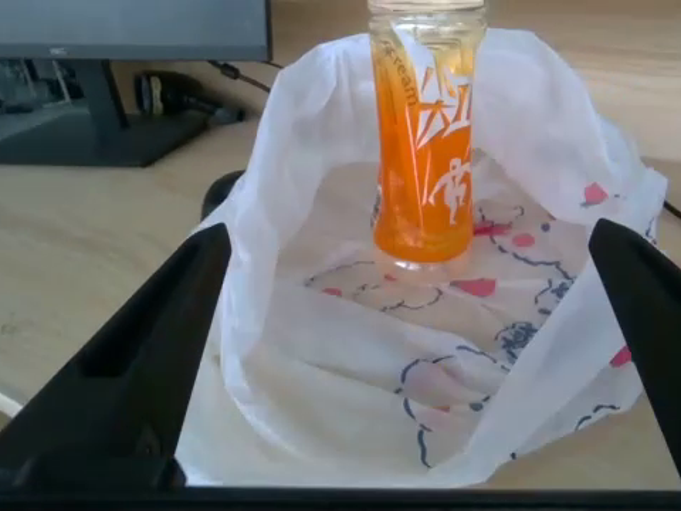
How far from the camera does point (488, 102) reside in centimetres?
34.7

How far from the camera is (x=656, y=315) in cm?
8.7

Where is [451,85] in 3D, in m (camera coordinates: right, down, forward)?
(0.060, -0.092, 0.246)

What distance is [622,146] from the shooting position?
288 millimetres

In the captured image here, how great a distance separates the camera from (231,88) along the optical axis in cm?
69.5

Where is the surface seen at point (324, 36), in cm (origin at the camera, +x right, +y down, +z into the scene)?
(-1.9, -27.3, 57.8)

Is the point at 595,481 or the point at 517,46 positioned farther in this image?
the point at 517,46

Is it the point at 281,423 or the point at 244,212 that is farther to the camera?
the point at 244,212

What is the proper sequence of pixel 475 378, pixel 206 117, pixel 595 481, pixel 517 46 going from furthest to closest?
1. pixel 206 117
2. pixel 517 46
3. pixel 475 378
4. pixel 595 481

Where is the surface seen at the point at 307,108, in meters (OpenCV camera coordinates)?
(-0.025, -0.114, 0.364)

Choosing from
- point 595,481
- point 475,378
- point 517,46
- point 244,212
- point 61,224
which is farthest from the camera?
point 61,224

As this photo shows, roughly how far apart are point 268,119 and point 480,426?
232 mm

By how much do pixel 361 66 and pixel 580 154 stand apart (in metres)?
0.181

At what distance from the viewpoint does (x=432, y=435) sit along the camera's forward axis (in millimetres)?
194

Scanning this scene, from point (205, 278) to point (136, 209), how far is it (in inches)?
14.78

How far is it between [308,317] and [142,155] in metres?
0.376

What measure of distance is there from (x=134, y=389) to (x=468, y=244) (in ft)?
0.885

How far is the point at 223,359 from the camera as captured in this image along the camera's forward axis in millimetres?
217

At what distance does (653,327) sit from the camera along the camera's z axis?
0.088 m

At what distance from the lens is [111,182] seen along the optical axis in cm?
50.3

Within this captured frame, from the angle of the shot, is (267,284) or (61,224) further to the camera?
(61,224)

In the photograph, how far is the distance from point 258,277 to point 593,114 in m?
0.248

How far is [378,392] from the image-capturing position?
218mm
